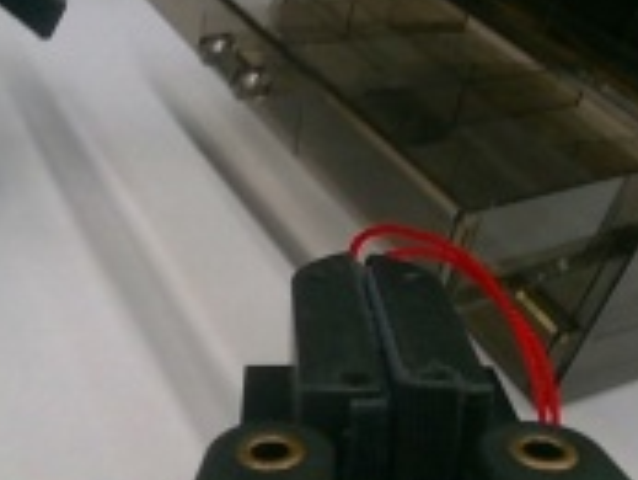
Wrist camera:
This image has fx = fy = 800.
Tell me the distance from the viewpoint to the point at 123,79. Use a full sentence. The image puts the point at 123,79 at a depth of 16.4 inches.
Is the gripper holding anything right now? No, nothing visible
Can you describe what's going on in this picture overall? A black gripper with its two fingers close together points over a pale, plain surface. Next to it is a smoky, see-through box-like object with shiny round knobs or fasteners on one side. Red wires loop out from the gripper, and part of a dark object shows in the top left corner.
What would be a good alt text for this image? A black robotic gripper with red wires beside a translucent, smoky box on a white surface.
I want to know how far the point at 237,57 is from the camera. Use a full sentence. From where the picture was taken, the point at 237,57 is about 10.5 inches away.
Of the point at 248,75 and the point at 429,193, which lies nearer to the camera? Use a full sentence. In this photo, of the point at 248,75 and the point at 429,193, the one closer to the camera is the point at 429,193.
Camera-to-point at 614,75 range? Use a full sentence. The range from the camera to the point at 614,75 is 15.0 inches.
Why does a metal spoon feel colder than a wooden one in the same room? Metal conducts heat away from your hand faster than wood does.
